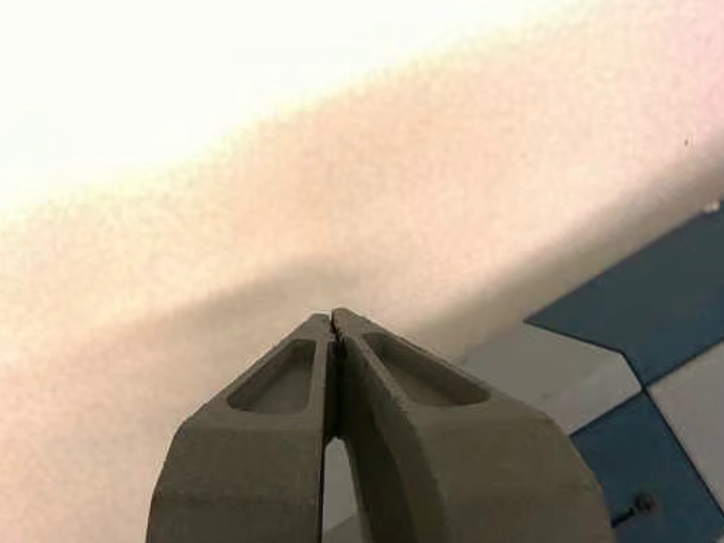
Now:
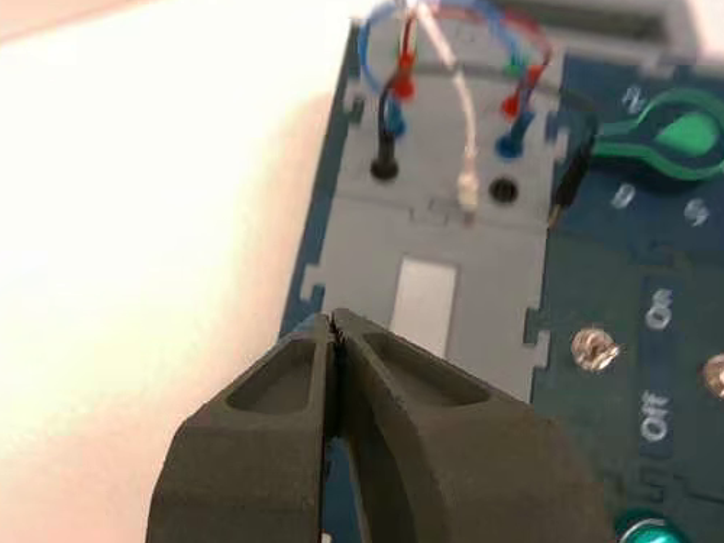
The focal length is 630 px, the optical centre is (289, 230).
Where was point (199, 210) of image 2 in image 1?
[185, 21]
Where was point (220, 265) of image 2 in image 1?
[220, 112]
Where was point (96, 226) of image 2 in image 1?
[23, 42]
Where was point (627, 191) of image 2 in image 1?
out of view
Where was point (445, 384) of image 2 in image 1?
on the gripper
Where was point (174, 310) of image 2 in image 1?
[149, 181]
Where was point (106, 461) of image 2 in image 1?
[56, 399]
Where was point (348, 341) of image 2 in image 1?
on the gripper
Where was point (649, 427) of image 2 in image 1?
out of view
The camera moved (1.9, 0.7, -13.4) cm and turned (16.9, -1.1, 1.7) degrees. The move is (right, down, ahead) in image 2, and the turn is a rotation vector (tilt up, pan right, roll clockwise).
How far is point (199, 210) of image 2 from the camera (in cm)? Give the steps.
In image 1: (185, 21)
Lens distortion: small
Corrected for the turn = (185, 21) rotated by (-16.9, 1.1, -1.7) degrees = (199, 217)
Shift in y = 217 − 210 = 7 px, too small to triangulate
Depth by eye ≈ 39.4 cm
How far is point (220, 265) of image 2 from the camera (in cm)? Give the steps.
In image 1: (220, 112)
Lens distortion: small
Corrected for the turn = (220, 112) rotated by (-16.9, 1.1, -1.7) degrees = (232, 301)
Shift in y = 301 − 265 = 36 px
Pixels from centre = 301 − 230 = 71 px
Depth = (focal length × move down − pixels from centre × move ahead) / shift = (630 × 0.7 − 71 × (-13.4)) / 36 = (441 − (-951.4)) / 36 = 1392.4 / 36 = 38.7 cm
